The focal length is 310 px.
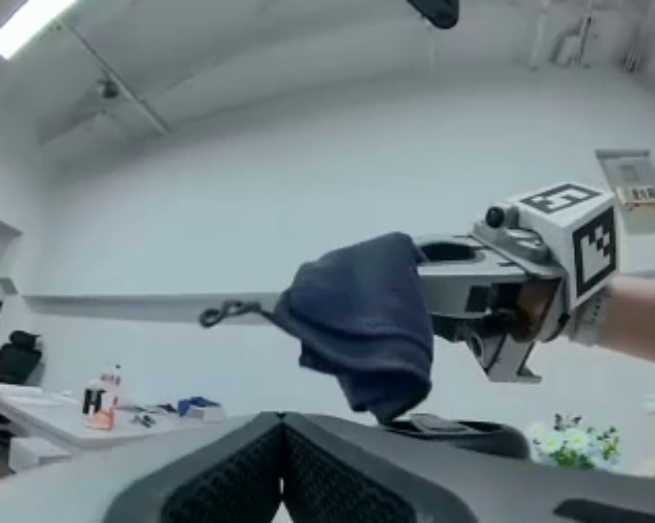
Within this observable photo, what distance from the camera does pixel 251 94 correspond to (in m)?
2.328

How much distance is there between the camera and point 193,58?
2.147 metres

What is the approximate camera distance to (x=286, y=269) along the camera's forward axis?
1.789 meters

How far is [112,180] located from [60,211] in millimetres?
820

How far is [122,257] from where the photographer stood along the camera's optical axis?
83.79 inches

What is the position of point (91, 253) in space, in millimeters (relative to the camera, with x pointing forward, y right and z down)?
(2241, -2028, -73)

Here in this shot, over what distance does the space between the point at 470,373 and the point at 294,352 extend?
3.052 ft

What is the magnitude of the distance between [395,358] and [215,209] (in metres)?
2.114

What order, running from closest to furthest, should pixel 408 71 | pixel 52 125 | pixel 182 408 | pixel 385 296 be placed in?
1. pixel 385 296
2. pixel 182 408
3. pixel 408 71
4. pixel 52 125

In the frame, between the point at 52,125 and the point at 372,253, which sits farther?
the point at 52,125

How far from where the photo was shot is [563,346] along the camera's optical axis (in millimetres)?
1436

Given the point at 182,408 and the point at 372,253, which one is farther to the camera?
the point at 182,408

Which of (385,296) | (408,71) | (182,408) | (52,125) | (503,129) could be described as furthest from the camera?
(52,125)

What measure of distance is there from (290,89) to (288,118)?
0.317 meters

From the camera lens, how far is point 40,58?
180.1 centimetres

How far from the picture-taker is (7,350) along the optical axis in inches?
76.05

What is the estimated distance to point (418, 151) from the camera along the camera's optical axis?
1877 mm

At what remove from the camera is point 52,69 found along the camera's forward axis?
1.928m

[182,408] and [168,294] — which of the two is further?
[168,294]

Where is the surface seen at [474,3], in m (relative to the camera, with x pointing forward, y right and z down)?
(1.683, 1.040, -1.704)

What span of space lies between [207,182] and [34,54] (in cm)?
217.2

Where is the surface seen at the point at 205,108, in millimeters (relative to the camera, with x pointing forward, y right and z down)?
(2427, -1034, -1353)

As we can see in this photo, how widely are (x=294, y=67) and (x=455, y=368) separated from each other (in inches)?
89.58
